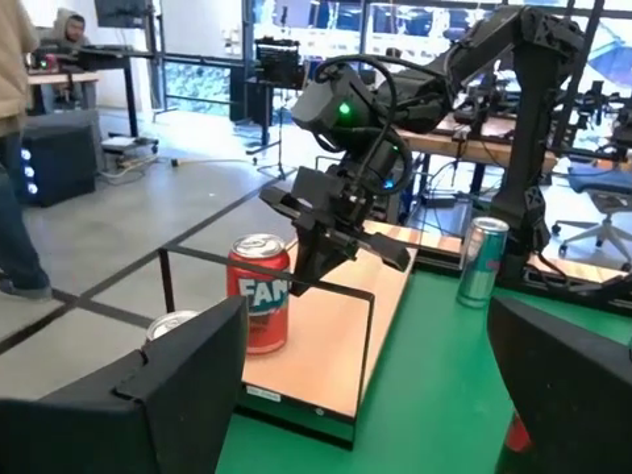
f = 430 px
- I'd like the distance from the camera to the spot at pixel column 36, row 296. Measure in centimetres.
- 189.0 centimetres
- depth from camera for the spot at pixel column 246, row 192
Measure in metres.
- 3.263 metres
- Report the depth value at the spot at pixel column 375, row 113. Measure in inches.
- 17.4 inches
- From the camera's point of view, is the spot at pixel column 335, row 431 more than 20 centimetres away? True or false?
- true
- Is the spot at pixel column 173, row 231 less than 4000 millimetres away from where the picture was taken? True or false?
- true
